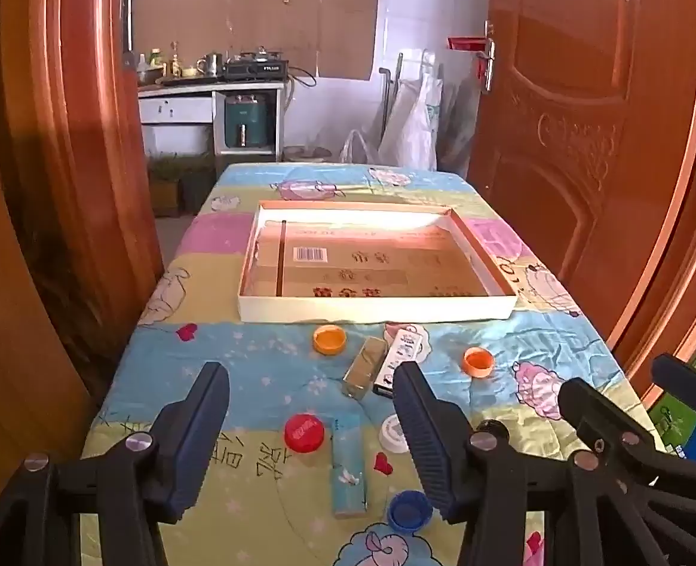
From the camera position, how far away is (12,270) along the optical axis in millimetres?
162

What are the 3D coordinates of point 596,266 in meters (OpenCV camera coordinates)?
(0.545, -0.031, 0.667)

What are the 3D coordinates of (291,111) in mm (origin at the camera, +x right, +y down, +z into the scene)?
(-326, -1033, 2021)

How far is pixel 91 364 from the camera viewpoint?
262 millimetres

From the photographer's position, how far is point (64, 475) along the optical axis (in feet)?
0.190

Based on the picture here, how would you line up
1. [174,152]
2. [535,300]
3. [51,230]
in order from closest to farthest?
[51,230] < [535,300] < [174,152]

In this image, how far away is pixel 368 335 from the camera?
360mm

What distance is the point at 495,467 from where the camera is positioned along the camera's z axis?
7.0cm

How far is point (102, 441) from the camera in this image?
21.9 cm

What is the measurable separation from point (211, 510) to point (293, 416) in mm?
100

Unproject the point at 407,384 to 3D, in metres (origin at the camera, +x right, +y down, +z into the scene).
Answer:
(0.019, 0.031, 0.110)

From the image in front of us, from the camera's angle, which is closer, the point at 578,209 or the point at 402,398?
the point at 402,398

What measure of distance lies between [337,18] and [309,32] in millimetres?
193

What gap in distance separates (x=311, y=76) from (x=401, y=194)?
1.679 metres

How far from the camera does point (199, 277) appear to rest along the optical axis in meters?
0.403

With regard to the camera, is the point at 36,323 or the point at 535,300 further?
the point at 535,300

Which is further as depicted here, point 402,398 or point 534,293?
point 534,293

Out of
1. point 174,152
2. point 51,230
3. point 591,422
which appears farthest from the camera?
point 174,152

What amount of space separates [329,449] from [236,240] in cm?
32.4

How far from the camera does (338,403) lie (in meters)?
0.293

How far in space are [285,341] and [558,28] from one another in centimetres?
95.6

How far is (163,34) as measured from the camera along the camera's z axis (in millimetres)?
1668

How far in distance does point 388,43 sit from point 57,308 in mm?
2288
